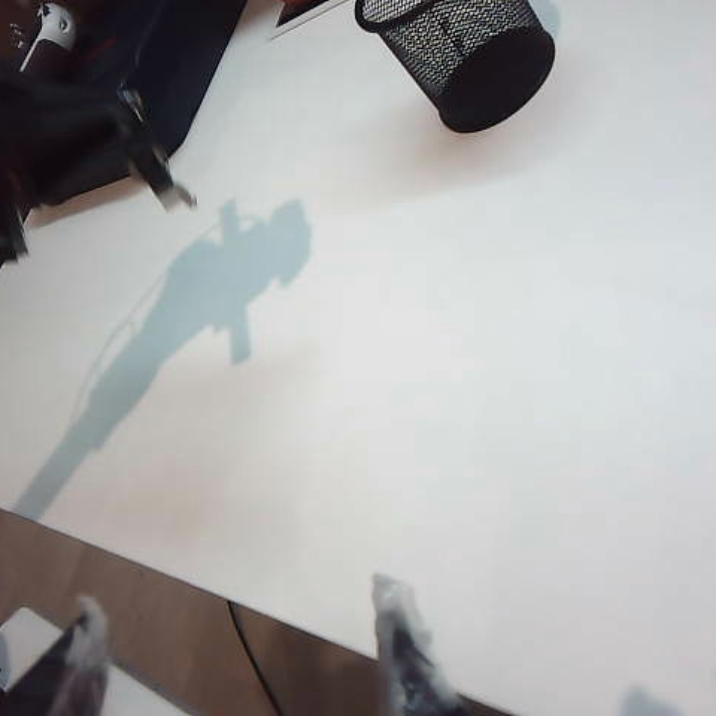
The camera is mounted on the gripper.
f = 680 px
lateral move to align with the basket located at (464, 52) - 10 cm right.
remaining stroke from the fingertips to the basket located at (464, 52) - 40 cm.
